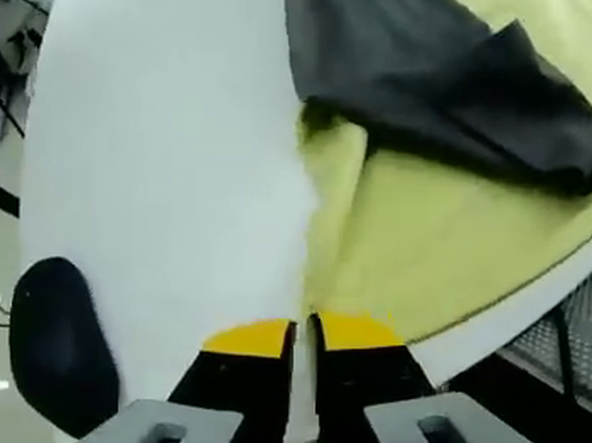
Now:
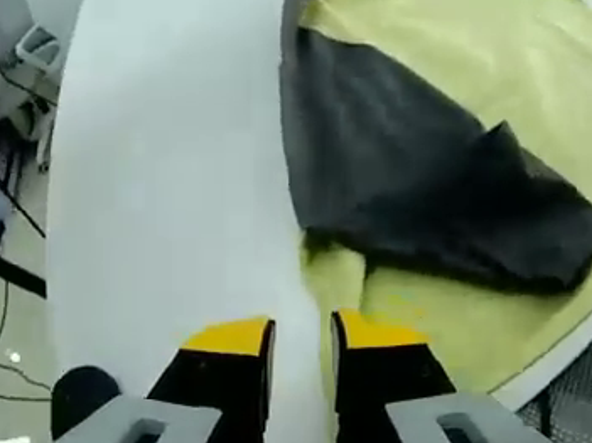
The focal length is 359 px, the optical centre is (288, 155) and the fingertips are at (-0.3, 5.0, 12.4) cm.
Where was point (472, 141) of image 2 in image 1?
[482, 41]
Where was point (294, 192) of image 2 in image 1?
[295, 69]
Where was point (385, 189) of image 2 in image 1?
[392, 71]
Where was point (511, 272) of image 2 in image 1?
[524, 161]
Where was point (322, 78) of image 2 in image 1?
out of view
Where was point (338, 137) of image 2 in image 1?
[344, 23]
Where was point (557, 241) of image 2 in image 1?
[571, 138]
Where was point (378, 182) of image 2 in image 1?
[385, 65]
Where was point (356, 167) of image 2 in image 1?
[362, 50]
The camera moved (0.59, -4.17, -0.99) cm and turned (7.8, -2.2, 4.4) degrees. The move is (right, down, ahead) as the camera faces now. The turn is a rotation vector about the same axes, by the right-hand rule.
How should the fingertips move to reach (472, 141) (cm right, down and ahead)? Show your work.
Same point in image 1: (482, 41)
Lens distortion: too large to triangulate
Depth ≈ 18.5 cm
Right of the camera ≈ 10.5 cm
Down from the camera ≈ -0.8 cm
Offset = (right, down, depth) − fingertips = (10.5, -0.8, 18.5) − (-0.3, 5.0, 12.4) = (10.8, -5.8, 6.1) cm
Between the fingers? no
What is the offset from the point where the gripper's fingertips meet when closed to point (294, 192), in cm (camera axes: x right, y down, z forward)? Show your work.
Same point in image 1: (295, 69)
Lens distortion: small
Corrected for the turn = (295, 69) rotated by (-7.8, 2.2, -4.4) degrees = (304, 118)
Disparity in y = 118 − 192 = -74 px
Pixels from centre = 118 − 155 = -37 px
Depth = (focal length × move down − pixels from centre × move ahead) / disparity = (359 × (-4.17) − (-37) × (-0.99)) / (-74) = (-1497.03 − 36.63) / (-74) = -1533.66 / (-74) = 20.7 cm
Right of the camera = (x − centre x) × depth / focal length = (294 − 288) × 20.7 / 359 = 0.3 cm
Down from the camera = (y − centre y) × depth / focal length = (192 − 155) × 20.7 / 359 = 2.1 cm
Offset = (right, down, depth) − fingertips = (0.3, 2.1, 20.7) − (-0.3, 5.0, 12.4) = (0.6, -2.9, 8.3) cm
Between the fingers? no
